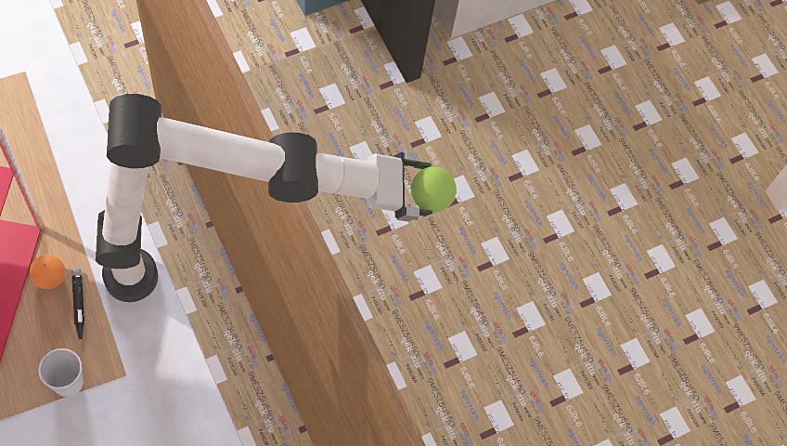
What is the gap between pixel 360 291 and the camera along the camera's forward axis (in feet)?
10.307

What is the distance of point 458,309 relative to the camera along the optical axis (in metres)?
3.142

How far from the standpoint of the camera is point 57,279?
83.19 inches

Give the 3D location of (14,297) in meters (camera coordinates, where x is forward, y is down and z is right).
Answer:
(2.129, 0.132, -0.671)

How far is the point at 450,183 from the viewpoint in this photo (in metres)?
1.876

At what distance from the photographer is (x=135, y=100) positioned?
5.449 feet

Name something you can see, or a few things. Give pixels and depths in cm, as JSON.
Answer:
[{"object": "cup", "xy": [61, 372], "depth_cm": 208.1}]

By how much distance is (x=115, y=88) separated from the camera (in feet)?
10.938

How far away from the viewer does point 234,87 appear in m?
2.094

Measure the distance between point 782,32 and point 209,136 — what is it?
2.411 m

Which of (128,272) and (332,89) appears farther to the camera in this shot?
(332,89)

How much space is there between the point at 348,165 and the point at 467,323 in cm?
140.1

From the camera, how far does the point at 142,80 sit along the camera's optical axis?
131.95 inches

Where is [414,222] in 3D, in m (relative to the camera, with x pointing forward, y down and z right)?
(3.236, -0.001, 0.056)

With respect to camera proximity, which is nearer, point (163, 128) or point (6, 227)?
point (163, 128)

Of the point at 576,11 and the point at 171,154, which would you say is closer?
the point at 171,154

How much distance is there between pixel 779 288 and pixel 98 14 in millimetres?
2040

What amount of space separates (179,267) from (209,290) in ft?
0.334
